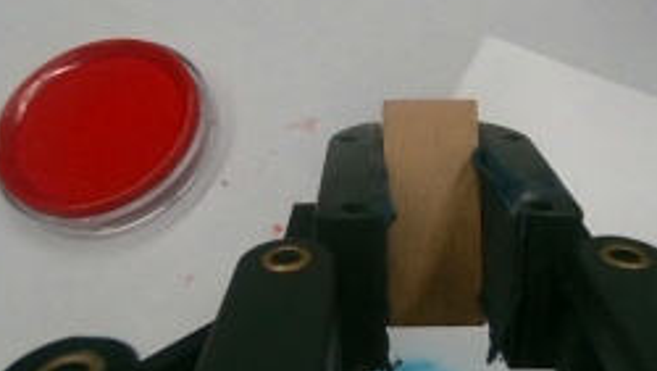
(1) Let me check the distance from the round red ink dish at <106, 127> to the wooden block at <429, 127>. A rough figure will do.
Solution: Around 15 centimetres.
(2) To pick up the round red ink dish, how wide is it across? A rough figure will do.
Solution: Around 8 centimetres.
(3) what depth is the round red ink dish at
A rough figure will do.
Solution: Around 21 centimetres.
